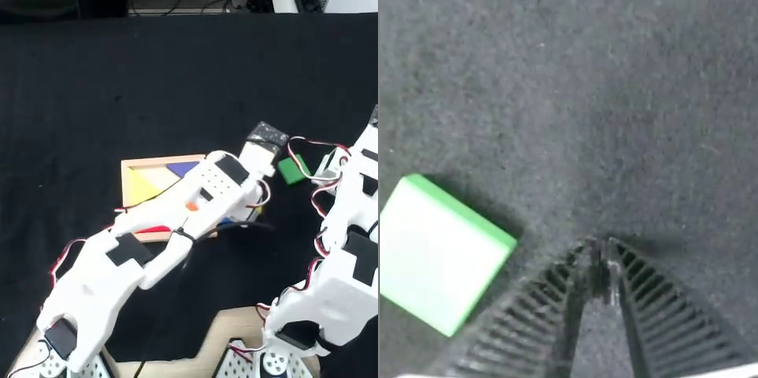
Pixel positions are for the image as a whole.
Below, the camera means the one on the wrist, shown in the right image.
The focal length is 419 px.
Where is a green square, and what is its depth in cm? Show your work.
Position in the image: (432, 254)
Edge pixels: (397, 305), (463, 203)
Size in pixels = sqrt((463 - 397)**2 + (305 - 203)**2) = 121 px
Physical size ~ 3.6 cm
Depth = focal length * physical size / size in pixels = 419 * 3.6 / 121 = 12.5 cm
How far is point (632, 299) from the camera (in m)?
0.097
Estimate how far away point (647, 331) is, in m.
0.089
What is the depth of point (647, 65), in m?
0.113
